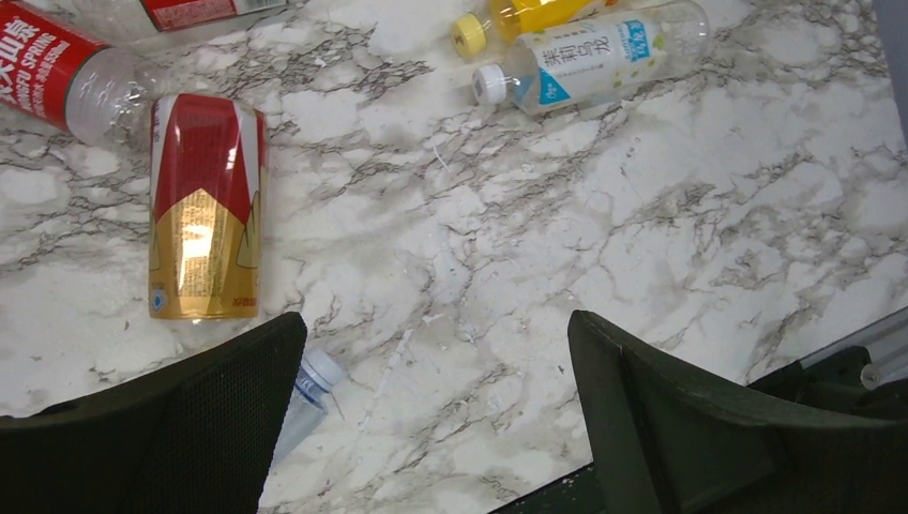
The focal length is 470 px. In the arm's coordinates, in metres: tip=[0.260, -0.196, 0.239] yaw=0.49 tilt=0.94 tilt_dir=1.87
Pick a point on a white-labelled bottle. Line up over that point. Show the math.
White-labelled bottle: pixel (578, 61)
Where the gripper would land: (370, 297)
Error right in the image ~ 0.153 m
Error up in the image ~ 0.185 m
Image right, in the arm's axes = (cos(yaw), sin(yaw)) = (cos(0.49), sin(0.49)) = (0.882, 0.471)
Image up, in the arm's axes = (-sin(yaw), cos(yaw)) = (-0.471, 0.882)
Move = error right * image right + error up * image up = 0.153 * (0.882, 0.471) + 0.185 * (-0.471, 0.882) = (0.048, 0.235) m
Goal = tip + move = (0.260, -0.196) + (0.048, 0.235) = (0.308, 0.039) m
Distance to move = sqrt(0.048**2 + 0.235**2) = 0.240 m
Lined up before the move (within 0.02 m)? 0.240 >= 0.02, so no
